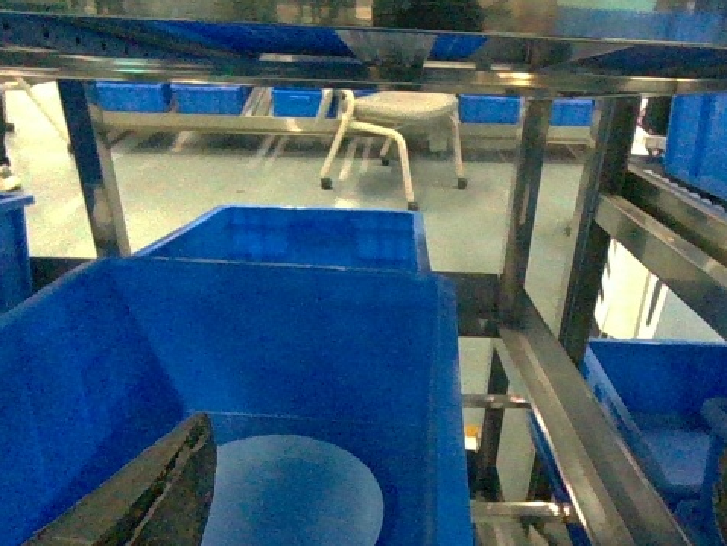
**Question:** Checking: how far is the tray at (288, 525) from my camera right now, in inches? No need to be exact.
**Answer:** 19 in.

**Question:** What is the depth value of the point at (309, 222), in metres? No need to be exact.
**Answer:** 1.03 m.

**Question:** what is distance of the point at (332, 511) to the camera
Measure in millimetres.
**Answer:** 485 mm.

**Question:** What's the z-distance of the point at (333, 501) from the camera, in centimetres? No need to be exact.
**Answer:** 50 cm.

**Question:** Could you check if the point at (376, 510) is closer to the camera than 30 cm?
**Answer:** No.

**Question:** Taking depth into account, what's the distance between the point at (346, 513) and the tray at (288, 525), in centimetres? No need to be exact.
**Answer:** 5 cm.

